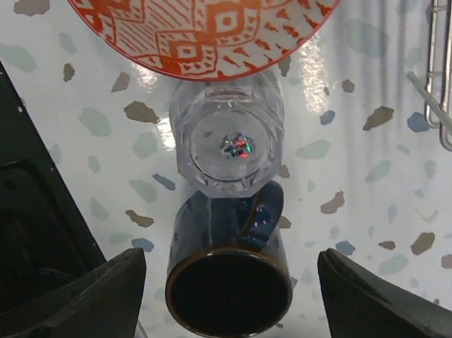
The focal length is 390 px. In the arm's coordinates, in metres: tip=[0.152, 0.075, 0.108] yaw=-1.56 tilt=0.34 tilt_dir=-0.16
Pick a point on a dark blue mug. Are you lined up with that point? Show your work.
Dark blue mug: at (229, 284)
Where the gripper would land: (222, 150)
Error right in the picture ~ 0.000 m
Error up in the picture ~ -0.053 m
Picture right, in the arm's axes = (cos(yaw), sin(yaw)) = (cos(-1.56), sin(-1.56)) = (0.011, -1.000)
Picture up, in the arm's axes = (-sin(yaw), cos(yaw)) = (1.000, 0.011)
Move = error right * picture right + error up * picture up = 0.000 * (0.011, -1.000) + (-0.053) * (1.000, 0.011) = (-0.053, -0.001) m
Goal = tip + move = (0.152, 0.075) + (-0.053, -0.001) = (0.099, 0.074) m
Distance to move = sqrt((-0.053)**2 + (-0.001)**2) = 0.053 m
Lined up (within 0.02 m)? 0.053 >= 0.02, so no
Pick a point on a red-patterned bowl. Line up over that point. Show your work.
Red-patterned bowl: at (191, 23)
Where the gripper would land: (222, 150)
Error right in the picture ~ -0.013 m
Error up in the picture ~ 0.073 m
Picture right, in the arm's axes = (cos(yaw), sin(yaw)) = (cos(-1.56), sin(-1.56)) = (0.011, -1.000)
Picture up, in the arm's axes = (-sin(yaw), cos(yaw)) = (1.000, 0.011)
Move = error right * picture right + error up * picture up = -0.013 * (0.011, -1.000) + 0.073 * (1.000, 0.011) = (0.073, 0.014) m
Goal = tip + move = (0.152, 0.075) + (0.073, 0.014) = (0.225, 0.089) m
Distance to move = sqrt(0.073**2 + 0.014**2) = 0.074 m
Lined up before the move (within 0.02 m)? 0.074 >= 0.02, so no
